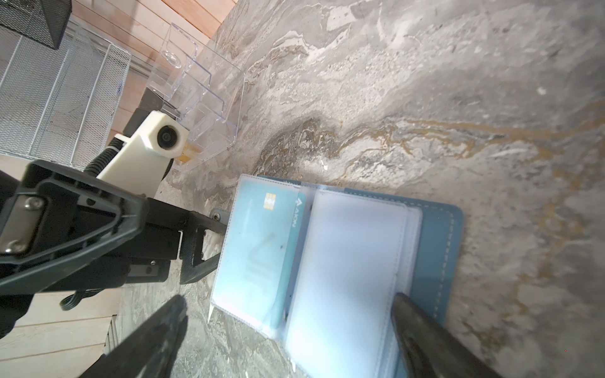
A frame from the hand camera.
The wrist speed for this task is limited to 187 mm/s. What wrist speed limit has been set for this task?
The wrist speed limit is 187 mm/s.
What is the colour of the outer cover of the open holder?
Blue
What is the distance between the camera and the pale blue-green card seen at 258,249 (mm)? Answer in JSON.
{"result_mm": 155}
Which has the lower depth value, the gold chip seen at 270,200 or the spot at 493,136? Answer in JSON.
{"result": "spot at 493,136"}
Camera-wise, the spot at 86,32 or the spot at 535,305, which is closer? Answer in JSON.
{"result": "spot at 535,305"}
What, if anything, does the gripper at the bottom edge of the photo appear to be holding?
The gripper does not appear to be holding anything, as its fingers are spread apart.
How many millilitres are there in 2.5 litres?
2,500 millilitres
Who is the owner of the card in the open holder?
The photo cannot show that.
